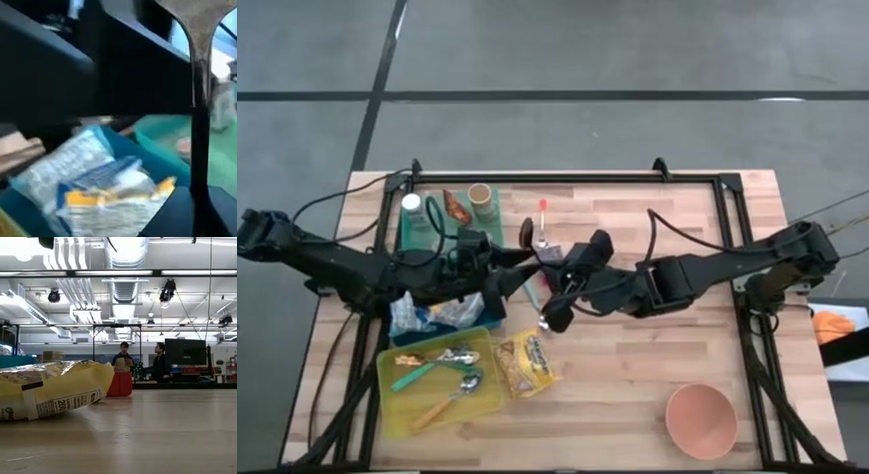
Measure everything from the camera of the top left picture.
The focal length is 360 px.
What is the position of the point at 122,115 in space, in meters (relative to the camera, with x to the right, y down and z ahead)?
(0.002, -0.001, 0.126)

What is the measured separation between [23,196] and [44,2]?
0.399 m

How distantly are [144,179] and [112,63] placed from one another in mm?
335

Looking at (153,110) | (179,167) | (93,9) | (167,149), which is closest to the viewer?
(153,110)

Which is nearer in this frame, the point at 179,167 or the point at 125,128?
the point at 179,167

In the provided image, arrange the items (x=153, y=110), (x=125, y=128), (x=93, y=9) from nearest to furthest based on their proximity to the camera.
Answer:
(x=153, y=110) < (x=93, y=9) < (x=125, y=128)

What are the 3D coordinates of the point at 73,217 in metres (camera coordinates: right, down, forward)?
(-0.049, 0.111, 0.411)

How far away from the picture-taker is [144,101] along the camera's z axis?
11.8 cm

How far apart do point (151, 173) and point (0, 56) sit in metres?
0.413

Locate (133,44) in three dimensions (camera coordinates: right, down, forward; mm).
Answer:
(5, -24, 121)

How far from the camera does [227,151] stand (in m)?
0.547

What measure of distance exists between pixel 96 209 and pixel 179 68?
0.318 metres

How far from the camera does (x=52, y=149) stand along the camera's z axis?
54.9 cm

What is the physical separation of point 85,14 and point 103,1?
0.035 feet

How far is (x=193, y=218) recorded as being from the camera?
8.3cm

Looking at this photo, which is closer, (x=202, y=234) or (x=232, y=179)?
(x=202, y=234)

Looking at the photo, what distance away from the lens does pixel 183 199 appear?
3.69 inches

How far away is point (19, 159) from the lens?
2.075 feet

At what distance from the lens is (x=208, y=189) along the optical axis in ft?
0.328

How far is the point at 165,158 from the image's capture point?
464 mm

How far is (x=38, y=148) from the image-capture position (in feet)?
2.116

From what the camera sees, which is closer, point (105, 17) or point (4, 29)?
point (4, 29)

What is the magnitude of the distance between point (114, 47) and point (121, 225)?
0.289 metres
